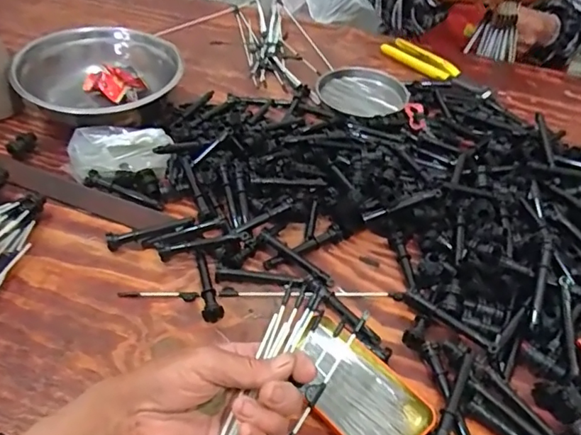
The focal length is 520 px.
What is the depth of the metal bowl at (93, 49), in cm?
72.4
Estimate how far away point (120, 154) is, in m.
0.61
